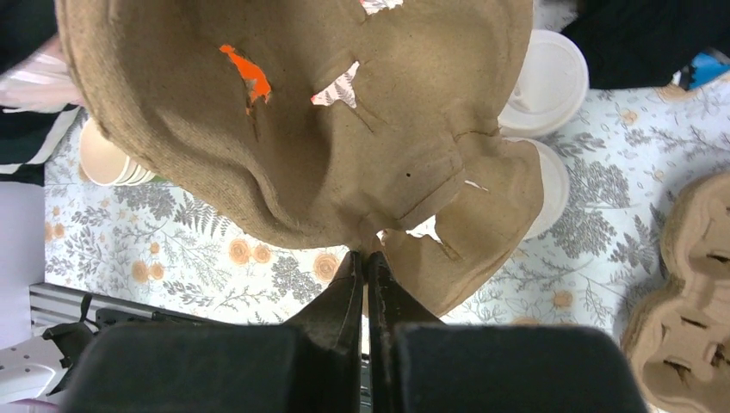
What is the depth value of the spot at pixel (523, 292)?

Around 16.8 in.

depth from camera for the spot at pixel (34, 342)

Somewhere near 18.9 in.

How far from the camera would you say the spot at pixel (435, 183) is?

5.1 in or so.

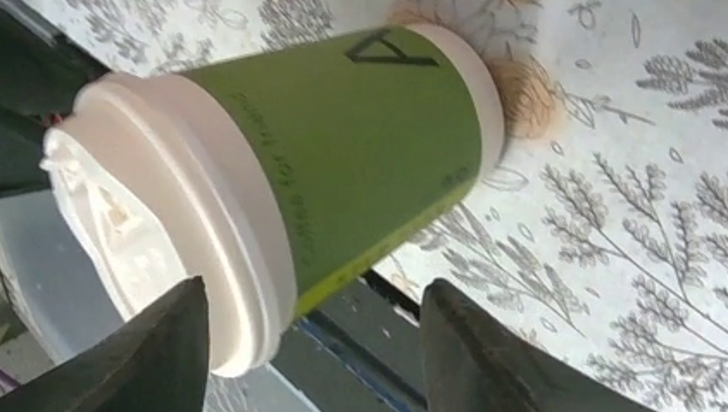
What is the depth value of the spot at pixel (37, 381)?

Around 3.5 in.

depth from camera for the spot at pixel (38, 140)

Somewhere near 8.2 in.

How far from the camera would you say the spot at pixel (271, 178) is?

7.0 in or so.

